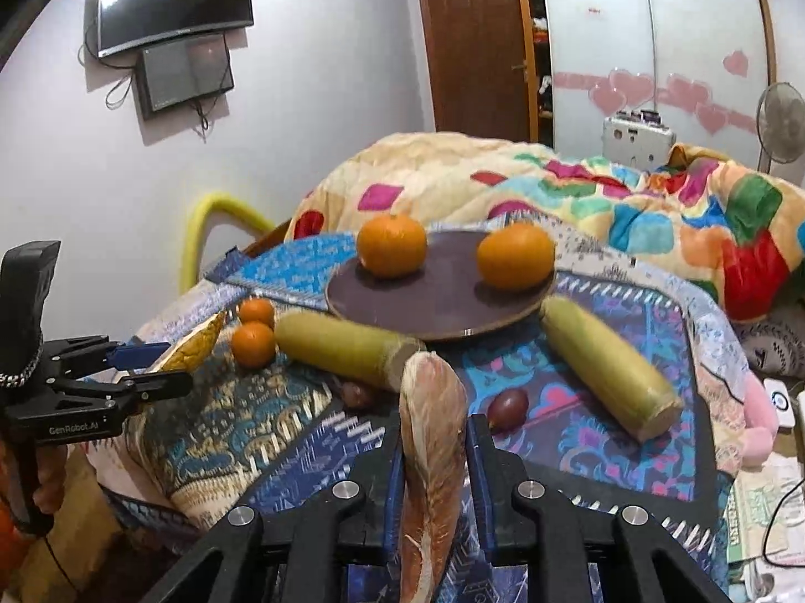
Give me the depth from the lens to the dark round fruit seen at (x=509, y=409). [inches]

about 7.0 inches

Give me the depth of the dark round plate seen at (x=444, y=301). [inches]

about 10.9 inches

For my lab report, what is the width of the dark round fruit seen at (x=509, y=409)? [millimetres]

about 23 millimetres

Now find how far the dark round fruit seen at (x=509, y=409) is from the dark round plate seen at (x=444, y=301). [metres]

about 0.126 metres

